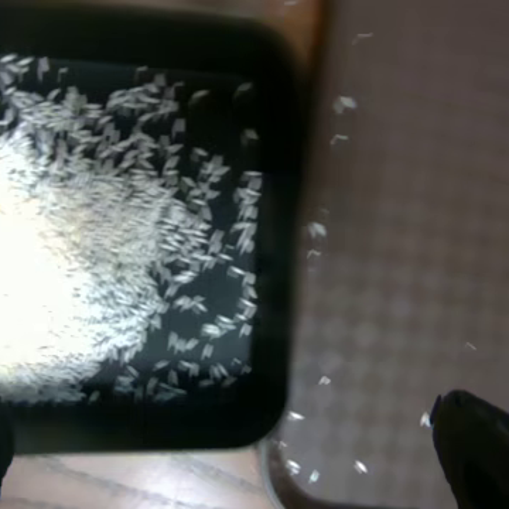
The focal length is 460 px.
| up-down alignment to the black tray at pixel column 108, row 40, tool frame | 69 millimetres up. |
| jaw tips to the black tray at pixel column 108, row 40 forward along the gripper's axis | 162 millimetres. |
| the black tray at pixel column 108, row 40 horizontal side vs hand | Left. |
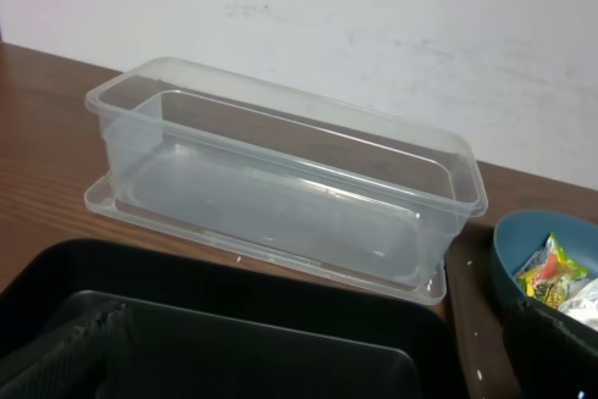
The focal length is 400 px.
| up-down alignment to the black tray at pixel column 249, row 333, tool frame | 144 millimetres down. |
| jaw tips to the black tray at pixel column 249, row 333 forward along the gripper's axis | 128 millimetres. |
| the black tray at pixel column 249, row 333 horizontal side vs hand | Left. |
